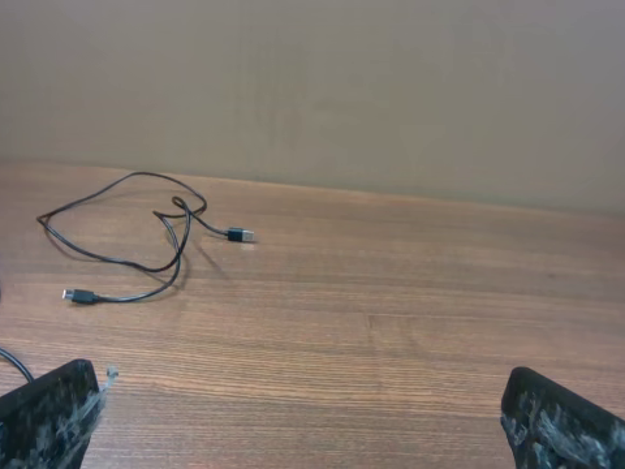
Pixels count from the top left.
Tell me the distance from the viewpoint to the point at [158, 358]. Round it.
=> 32 cm.
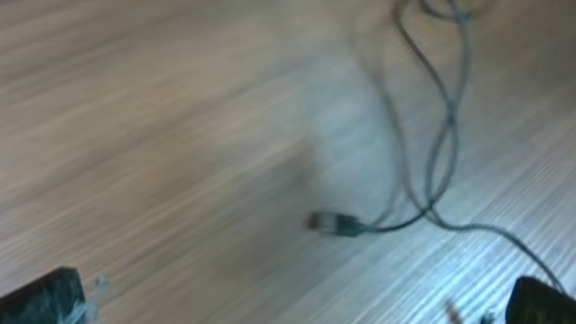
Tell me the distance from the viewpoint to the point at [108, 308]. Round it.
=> 24 cm.
